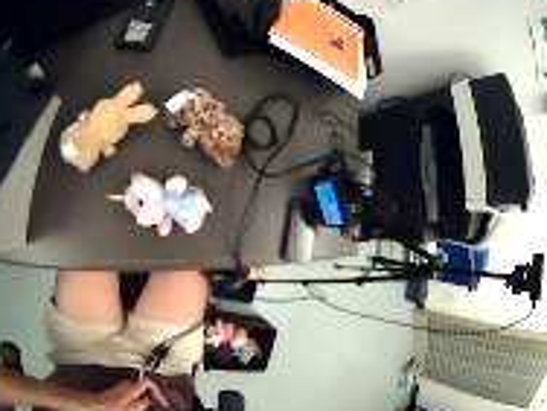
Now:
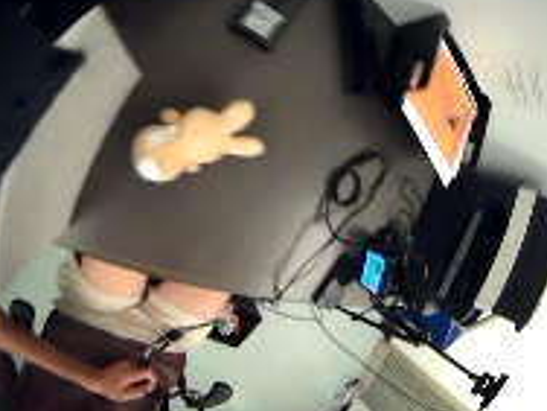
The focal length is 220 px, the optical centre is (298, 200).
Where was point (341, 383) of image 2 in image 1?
[396, 369]
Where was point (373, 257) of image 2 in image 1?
[320, 188]
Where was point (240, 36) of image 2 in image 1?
[126, 48]
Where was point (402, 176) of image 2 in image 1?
[318, 110]
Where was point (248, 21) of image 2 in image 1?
[128, 36]
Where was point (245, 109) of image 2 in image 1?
[135, 88]
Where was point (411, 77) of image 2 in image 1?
[270, 19]
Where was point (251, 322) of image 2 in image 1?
[268, 338]
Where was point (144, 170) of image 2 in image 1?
[66, 152]
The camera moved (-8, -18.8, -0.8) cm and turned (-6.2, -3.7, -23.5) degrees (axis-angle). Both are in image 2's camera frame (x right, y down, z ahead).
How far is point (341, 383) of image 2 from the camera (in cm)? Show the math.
In image 1: (396, 369)
Lens distortion: too large to triangulate
Depth ≈ 216.4 cm
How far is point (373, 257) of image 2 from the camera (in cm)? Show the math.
In image 1: (320, 188)
Lens distortion: small
Without the rotation = (320, 188) rotated by (6.2, 3.7, 23.5) degrees = (342, 177)
Disparity in y = 177 - 257 = -80 px
Pixels from centre = 177 - 200 = -23 px
Depth = (focal length · move down - pixels from centre · move ahead) / disparity = (220 · (-18.8) - (-23) · (-0.8)) / (-80) = (-4136 - 18.4) / (-80) = -4154.4 / (-80) = 51.9 cm
